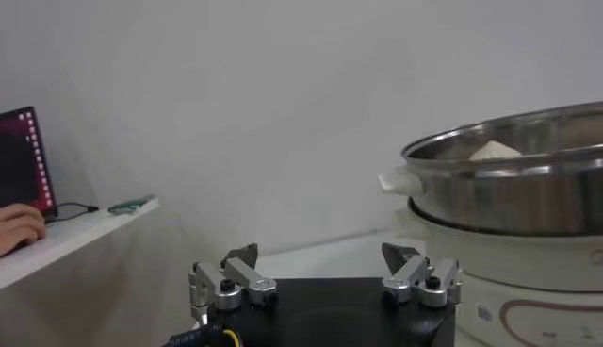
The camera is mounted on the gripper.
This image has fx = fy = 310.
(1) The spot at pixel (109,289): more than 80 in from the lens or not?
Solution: no
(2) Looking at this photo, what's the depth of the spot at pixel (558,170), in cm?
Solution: 25.4 cm
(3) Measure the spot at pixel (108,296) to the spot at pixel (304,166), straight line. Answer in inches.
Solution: 25.1 in
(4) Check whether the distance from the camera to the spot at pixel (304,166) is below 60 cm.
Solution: no
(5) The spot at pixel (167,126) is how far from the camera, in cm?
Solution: 72.5 cm
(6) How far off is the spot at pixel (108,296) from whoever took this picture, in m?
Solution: 0.829 m
